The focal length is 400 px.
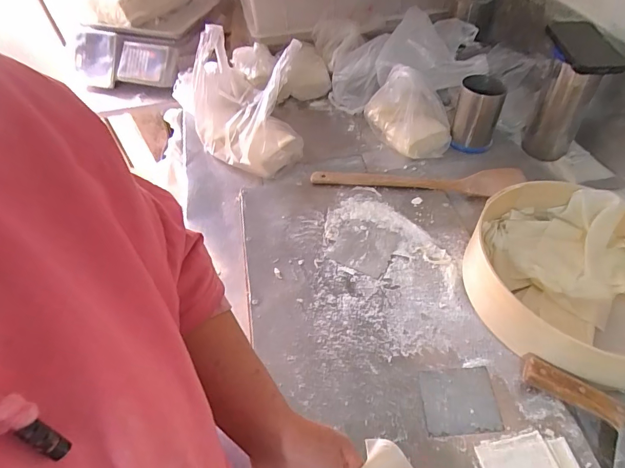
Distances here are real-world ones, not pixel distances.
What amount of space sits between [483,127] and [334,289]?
1.501ft

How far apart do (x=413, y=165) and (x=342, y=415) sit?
464 millimetres

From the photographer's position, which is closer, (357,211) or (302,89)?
(357,211)

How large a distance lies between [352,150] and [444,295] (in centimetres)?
37.0

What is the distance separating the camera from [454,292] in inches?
21.60

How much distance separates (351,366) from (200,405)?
0.875ft

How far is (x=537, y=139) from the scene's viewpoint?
77.9cm

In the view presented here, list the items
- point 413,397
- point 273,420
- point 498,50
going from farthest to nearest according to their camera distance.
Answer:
1. point 498,50
2. point 413,397
3. point 273,420

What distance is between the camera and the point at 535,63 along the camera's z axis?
0.797m

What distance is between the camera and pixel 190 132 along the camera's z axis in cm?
88.2

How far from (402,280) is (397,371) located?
13.8 centimetres

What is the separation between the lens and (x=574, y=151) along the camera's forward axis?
750 millimetres

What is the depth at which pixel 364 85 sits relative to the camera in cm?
88.0

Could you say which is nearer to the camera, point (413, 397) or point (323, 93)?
point (413, 397)

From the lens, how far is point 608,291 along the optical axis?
0.518m

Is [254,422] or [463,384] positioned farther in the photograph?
[463,384]

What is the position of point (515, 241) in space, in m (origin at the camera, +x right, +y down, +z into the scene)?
(0.307, 0.012, 0.580)

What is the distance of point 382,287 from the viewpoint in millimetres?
562

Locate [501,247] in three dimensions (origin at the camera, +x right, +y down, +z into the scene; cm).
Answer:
(28.2, 2.0, 57.3)

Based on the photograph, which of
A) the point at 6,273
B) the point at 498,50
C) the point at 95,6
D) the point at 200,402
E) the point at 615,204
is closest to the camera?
the point at 6,273

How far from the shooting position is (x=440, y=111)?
0.746 m

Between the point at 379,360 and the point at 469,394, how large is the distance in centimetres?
11.1

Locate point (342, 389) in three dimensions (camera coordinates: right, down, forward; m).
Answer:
(0.037, 0.183, 0.468)
